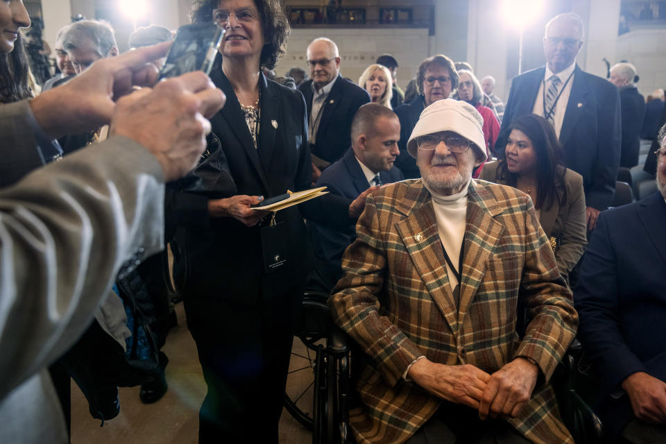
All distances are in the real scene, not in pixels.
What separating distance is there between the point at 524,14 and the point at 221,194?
12.7 m

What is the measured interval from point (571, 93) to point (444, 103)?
6.61 ft

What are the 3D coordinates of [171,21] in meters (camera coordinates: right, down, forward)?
(-3.41, -4.22, 9.33)

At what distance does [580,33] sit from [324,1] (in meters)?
12.0

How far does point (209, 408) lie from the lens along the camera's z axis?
1.73 m

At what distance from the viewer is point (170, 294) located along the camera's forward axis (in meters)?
3.15

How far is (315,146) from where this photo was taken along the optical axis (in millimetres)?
3602

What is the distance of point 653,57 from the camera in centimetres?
1142

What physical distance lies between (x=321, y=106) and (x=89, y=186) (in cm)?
335

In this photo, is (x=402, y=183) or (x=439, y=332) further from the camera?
(x=402, y=183)

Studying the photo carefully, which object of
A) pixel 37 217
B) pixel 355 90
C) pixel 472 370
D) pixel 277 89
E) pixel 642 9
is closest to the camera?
pixel 37 217

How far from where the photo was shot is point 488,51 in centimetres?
1179

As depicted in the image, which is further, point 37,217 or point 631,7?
point 631,7

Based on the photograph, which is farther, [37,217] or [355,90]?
[355,90]

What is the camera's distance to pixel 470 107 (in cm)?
189

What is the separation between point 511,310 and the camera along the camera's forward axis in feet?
5.51

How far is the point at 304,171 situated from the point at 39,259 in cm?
150

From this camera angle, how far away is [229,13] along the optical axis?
1683mm

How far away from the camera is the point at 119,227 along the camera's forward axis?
525 mm

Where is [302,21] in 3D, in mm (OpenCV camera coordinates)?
(-919, -6119, 13484)

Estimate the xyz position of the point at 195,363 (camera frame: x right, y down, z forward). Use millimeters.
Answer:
(-949, 977, 3064)

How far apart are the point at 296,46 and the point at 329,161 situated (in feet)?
35.9

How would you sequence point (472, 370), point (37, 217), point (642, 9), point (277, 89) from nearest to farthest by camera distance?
1. point (37, 217)
2. point (472, 370)
3. point (277, 89)
4. point (642, 9)
